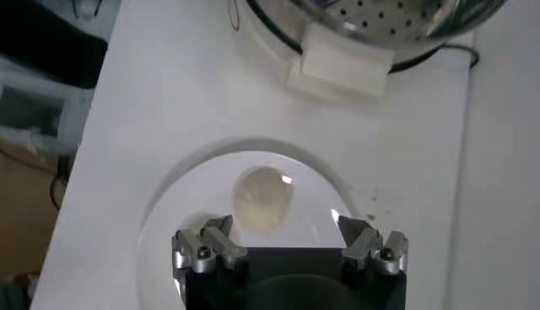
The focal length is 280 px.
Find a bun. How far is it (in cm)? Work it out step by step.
Location: (262, 197)
Edge pixels: (262, 167), (262, 230)
Size in pixels = 230 - 167 = 63 px
Real size ≈ 9.0 cm
Depth = focal length * real size / size in pixels = 280 * 9.0 / 63 = 40.0 cm
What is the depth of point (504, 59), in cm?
48.6
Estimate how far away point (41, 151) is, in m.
0.829
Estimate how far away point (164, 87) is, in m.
0.393
